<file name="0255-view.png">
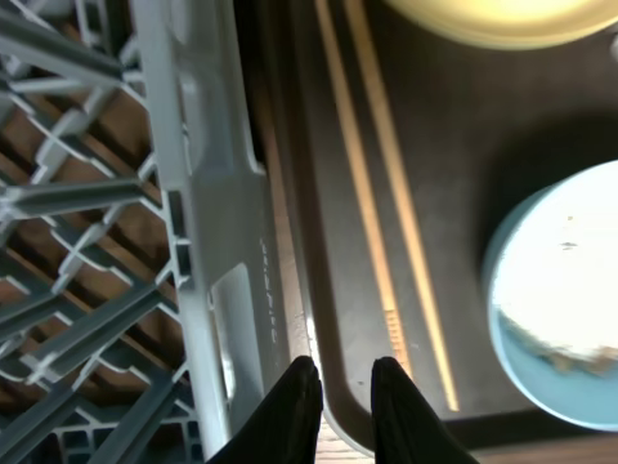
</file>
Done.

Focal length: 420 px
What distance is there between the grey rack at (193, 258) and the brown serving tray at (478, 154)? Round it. ~0.15 meters.
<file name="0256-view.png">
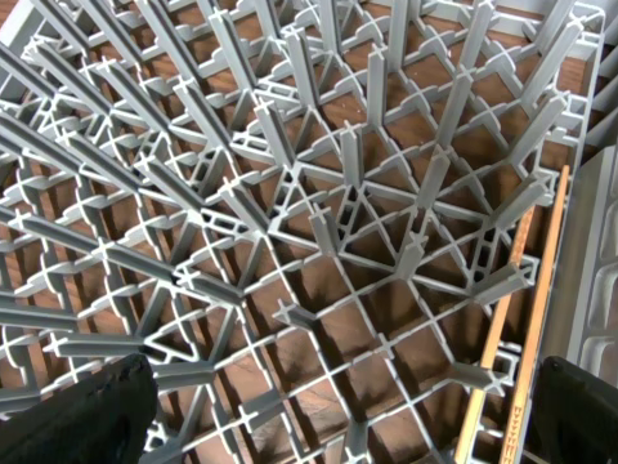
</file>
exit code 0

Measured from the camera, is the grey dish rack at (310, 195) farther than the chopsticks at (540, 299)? Yes.
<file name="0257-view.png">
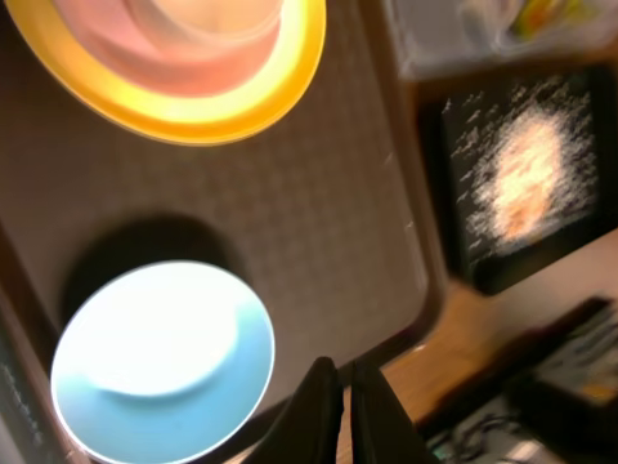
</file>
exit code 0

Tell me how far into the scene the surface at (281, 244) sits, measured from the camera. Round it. ~0.31 meters.
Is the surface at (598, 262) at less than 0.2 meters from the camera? No.
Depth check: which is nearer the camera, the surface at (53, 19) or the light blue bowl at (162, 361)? The surface at (53, 19).
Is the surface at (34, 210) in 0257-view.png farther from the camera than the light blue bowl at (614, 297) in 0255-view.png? Yes.
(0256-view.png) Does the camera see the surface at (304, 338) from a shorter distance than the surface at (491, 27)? Yes.
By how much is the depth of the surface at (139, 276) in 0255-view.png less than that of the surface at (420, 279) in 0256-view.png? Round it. 0.06 meters.
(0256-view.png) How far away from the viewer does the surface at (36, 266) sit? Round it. ~0.34 meters.
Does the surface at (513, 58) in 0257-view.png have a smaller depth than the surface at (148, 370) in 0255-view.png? No.
